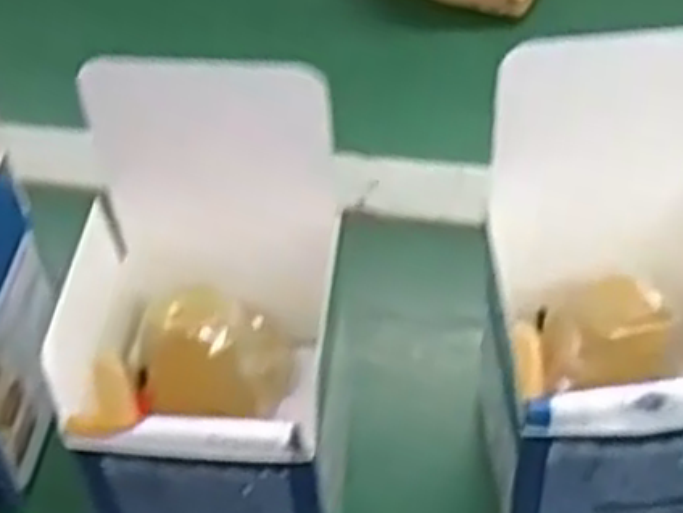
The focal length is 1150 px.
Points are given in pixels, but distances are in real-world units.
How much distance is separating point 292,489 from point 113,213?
0.12 metres

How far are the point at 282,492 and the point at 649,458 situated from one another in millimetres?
124

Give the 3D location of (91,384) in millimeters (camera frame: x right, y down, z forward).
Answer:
(-84, 43, 395)

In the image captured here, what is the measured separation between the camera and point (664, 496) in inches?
15.87

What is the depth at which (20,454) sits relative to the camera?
46.1 centimetres

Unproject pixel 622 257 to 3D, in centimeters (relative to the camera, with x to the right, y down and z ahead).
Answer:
(10.3, 0.0, 41.5)

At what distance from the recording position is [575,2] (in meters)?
0.88

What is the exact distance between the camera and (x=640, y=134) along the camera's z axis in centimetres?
38.5

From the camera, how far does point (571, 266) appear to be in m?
0.41

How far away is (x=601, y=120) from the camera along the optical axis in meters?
0.38

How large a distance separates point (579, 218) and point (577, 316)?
3.5cm

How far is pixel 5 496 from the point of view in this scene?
471 mm

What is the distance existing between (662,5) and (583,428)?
1.975ft

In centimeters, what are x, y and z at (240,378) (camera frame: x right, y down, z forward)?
(-3.5, 4.3, 41.3)

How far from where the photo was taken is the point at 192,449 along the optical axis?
1.221ft

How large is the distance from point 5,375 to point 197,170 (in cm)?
11.6

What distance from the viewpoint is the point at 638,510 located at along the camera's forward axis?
0.41 metres

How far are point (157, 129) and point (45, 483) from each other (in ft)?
0.58
